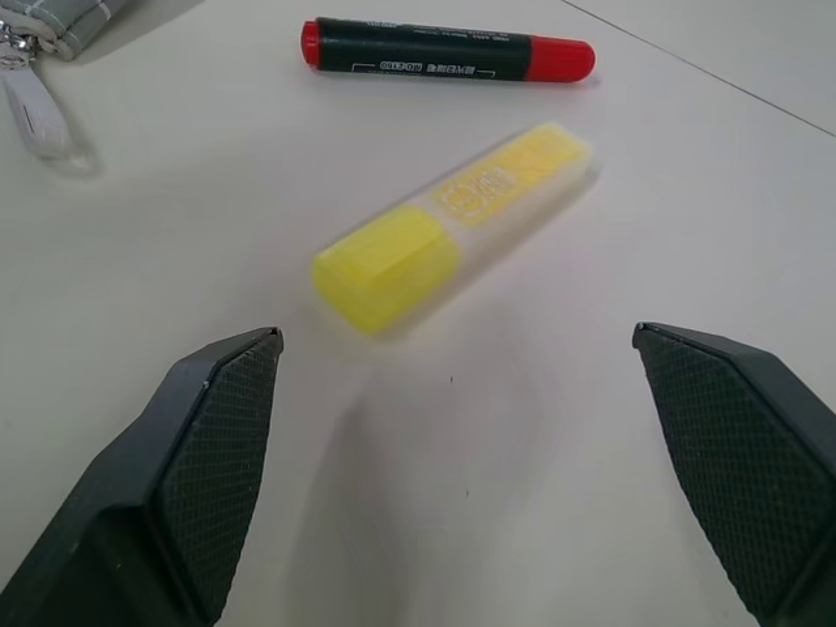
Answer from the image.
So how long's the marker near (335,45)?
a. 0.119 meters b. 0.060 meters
a. 0.119 meters
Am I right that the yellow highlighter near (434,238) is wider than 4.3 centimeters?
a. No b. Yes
a. No
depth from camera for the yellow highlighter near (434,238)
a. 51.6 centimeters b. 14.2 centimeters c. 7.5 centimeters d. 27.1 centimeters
b. 14.2 centimeters
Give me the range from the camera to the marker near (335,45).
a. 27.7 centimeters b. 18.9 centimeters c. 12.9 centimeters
b. 18.9 centimeters
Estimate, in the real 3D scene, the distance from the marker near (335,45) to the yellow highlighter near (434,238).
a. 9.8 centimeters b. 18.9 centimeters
a. 9.8 centimeters
